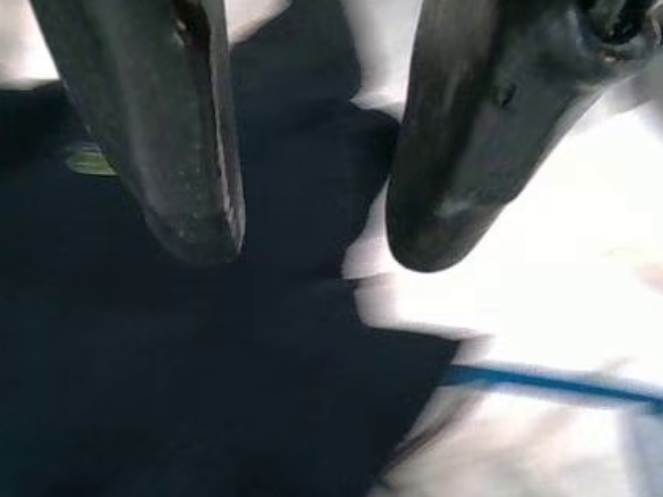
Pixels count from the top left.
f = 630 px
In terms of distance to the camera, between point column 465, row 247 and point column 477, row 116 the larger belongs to point column 465, row 247.
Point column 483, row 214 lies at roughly eight centimetres from the camera.
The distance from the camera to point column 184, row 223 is eight centimetres.
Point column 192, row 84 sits six centimetres from the camera.
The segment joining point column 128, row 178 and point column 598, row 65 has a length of five centimetres.
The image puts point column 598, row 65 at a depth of six centimetres.
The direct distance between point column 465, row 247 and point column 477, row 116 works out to three centimetres.
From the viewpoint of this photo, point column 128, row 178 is seven centimetres away.
